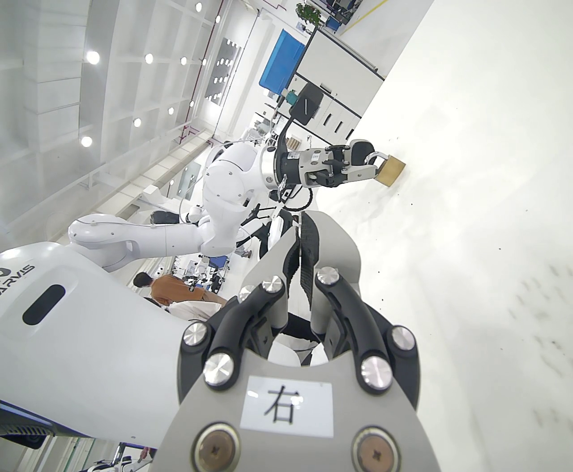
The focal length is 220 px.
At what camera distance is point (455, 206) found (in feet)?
0.755

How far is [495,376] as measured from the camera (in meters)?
0.141

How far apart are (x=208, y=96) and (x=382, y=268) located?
6.320 m

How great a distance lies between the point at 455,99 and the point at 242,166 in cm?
33.2

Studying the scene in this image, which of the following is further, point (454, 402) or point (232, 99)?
point (232, 99)

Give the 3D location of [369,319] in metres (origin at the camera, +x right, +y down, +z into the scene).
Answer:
(0.027, 0.031, 0.069)

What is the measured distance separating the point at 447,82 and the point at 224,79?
241.61 inches

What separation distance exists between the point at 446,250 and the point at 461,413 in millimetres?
143

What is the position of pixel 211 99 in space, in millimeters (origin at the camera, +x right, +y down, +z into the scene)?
(-1905, -3142, 5317)

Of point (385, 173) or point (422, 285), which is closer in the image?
point (422, 285)

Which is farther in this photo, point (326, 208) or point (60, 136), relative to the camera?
point (60, 136)

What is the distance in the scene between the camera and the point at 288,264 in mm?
101

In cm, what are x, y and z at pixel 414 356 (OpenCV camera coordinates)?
(3.9, 4.0, 6.2)

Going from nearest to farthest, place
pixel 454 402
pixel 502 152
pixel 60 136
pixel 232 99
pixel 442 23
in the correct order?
pixel 454 402 < pixel 502 152 < pixel 442 23 < pixel 60 136 < pixel 232 99

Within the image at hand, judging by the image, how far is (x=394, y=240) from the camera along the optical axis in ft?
0.975

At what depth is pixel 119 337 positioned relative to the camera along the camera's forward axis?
1.060 ft

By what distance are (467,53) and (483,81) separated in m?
0.083

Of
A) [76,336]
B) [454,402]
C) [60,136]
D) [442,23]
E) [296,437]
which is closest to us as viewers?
[296,437]

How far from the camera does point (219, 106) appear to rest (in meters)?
5.381

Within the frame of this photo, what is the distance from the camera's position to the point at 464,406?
0.494 feet

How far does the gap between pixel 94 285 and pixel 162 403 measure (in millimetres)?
224

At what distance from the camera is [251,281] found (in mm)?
91

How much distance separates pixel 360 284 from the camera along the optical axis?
12.93 inches
